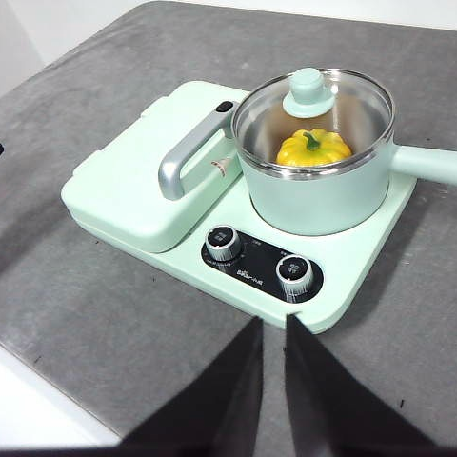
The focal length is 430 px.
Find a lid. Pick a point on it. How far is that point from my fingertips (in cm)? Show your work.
Where the fingertips would meet: pixel (275, 330), depth: about 12.3 cm
Lid: pixel (307, 95), depth: about 39.0 cm
Ahead = object depth - fingertip depth = 39.0 - 12.3 = 26.7 cm
Right of the fingertips: about 3.1 cm
Down from the fingertips: about -14.9 cm
Straight-line distance = sqrt(ahead^2 + right^2 + down^2) = sqrt(26.7^2 + 3.1^2 + (-14.9)^2) = 30.7 cm
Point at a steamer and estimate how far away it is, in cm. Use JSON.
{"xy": [327, 195], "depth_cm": 39.2}
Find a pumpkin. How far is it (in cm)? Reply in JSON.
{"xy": [313, 147], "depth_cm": 44.2}
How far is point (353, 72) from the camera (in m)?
0.43
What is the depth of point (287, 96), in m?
0.41
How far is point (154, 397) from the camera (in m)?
0.41
